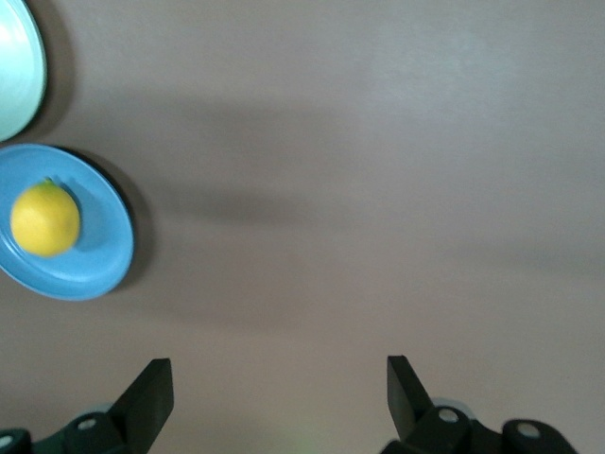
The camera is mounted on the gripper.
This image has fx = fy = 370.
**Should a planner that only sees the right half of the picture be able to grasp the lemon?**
no

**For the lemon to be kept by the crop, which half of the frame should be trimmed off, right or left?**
right

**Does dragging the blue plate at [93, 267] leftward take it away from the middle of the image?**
yes

